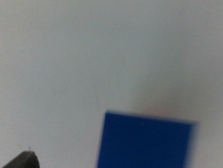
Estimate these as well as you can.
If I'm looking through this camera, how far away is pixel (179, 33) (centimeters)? Roughly 32.2 centimeters from the viewpoint.
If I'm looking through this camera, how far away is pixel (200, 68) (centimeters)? Roughly 31.6 centimeters from the viewpoint.
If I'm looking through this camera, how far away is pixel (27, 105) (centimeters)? Roughly 32.3 centimeters from the viewpoint.
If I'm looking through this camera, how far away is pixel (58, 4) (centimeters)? Roughly 33.3 centimeters from the viewpoint.
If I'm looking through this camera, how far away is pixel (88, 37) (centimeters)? Roughly 32.7 centimeters from the viewpoint.
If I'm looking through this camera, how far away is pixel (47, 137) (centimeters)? Roughly 31.7 centimeters from the viewpoint.
